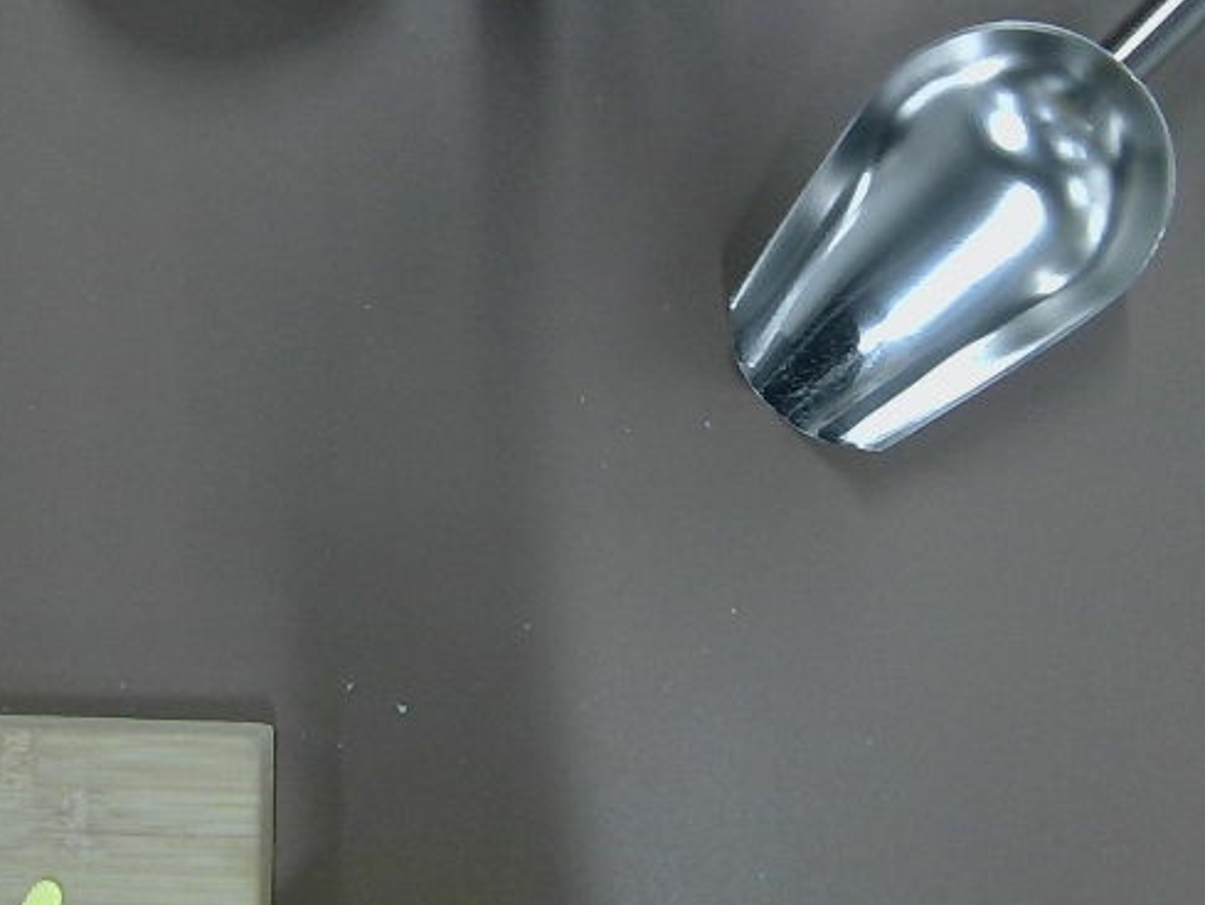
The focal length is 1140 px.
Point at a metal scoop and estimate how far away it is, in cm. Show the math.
Position in the image: (989, 203)
Edge pixels: (993, 26), (1145, 260)
Apparent size = √((1145 − 993)² + (260 − 26)²) = 279 px
Real size ≈ 8.7 cm
Distance from the camera = focal length × real size / apparent size = 1140 × 8.7 / 279 = 35.5 cm
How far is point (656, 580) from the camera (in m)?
0.390
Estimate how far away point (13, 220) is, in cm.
41.7
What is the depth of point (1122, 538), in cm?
38.0
